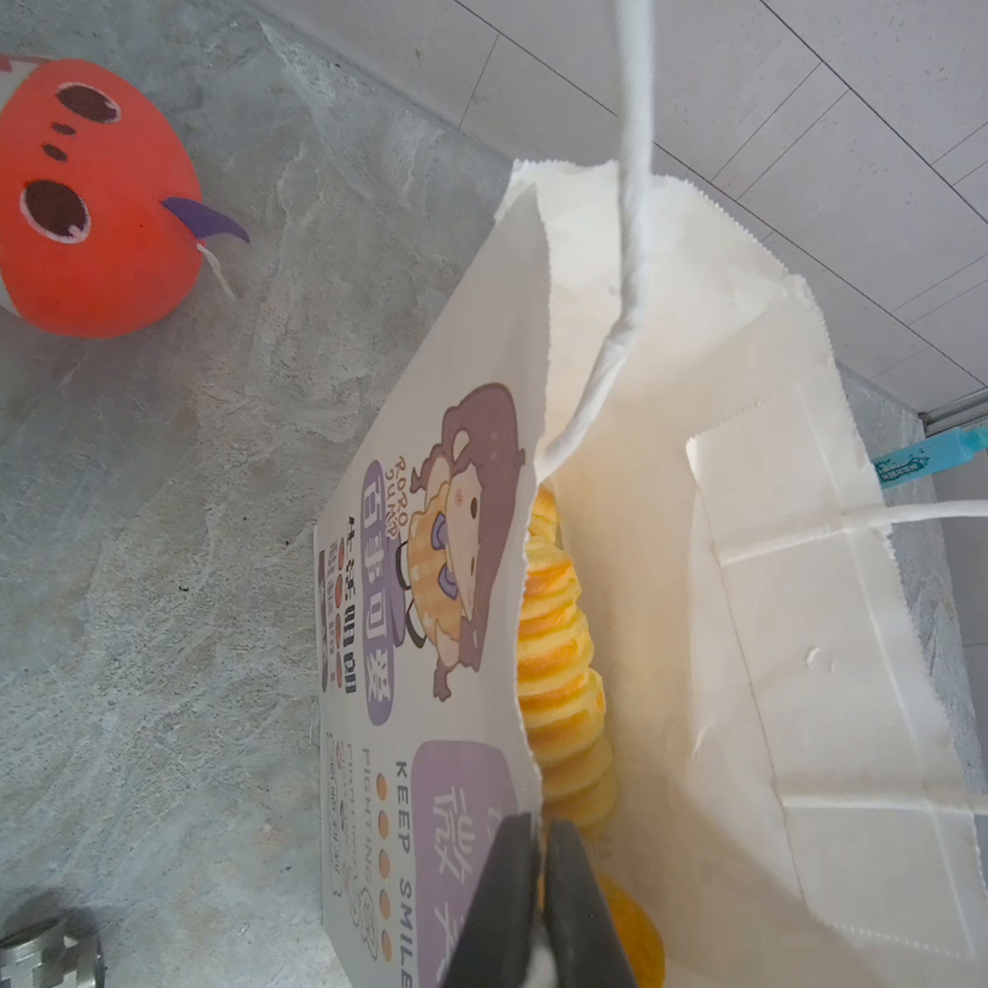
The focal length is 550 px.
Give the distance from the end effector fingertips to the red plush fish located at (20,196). 0.314 m
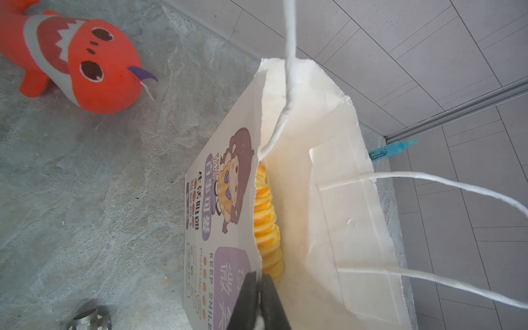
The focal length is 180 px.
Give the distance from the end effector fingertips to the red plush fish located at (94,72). 0.307 m
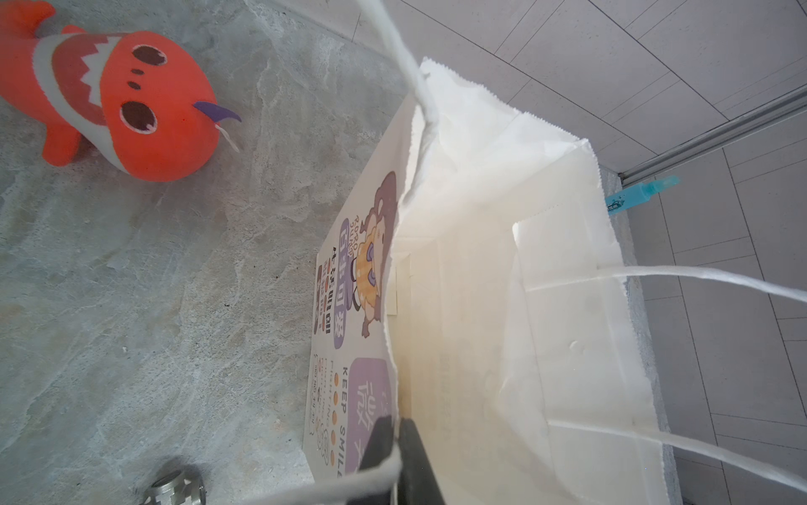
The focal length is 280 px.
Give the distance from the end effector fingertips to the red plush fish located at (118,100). 0.311 m
